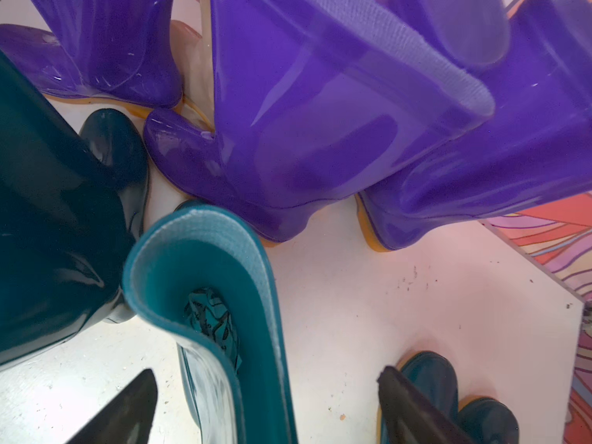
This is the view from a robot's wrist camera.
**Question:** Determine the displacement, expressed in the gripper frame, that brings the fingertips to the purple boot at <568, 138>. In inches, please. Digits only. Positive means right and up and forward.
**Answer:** (9, 2, 6)

